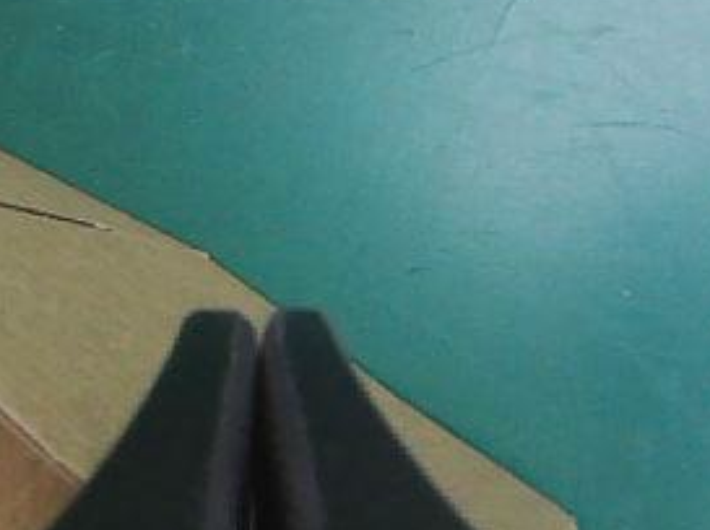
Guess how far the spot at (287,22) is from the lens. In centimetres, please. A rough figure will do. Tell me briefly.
The z-distance from the camera to the spot at (287,22) is 31cm.
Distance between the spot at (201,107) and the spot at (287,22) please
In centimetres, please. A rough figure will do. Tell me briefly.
The direct distance between the spot at (201,107) and the spot at (287,22) works out to 3cm.
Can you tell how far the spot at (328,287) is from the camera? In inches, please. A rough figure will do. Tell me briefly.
From where the picture was taken, the spot at (328,287) is about 12in away.
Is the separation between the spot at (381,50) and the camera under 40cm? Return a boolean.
True
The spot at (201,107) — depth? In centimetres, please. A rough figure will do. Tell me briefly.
From the lens, the spot at (201,107) is about 32cm away.
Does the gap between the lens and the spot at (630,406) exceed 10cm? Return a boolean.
True
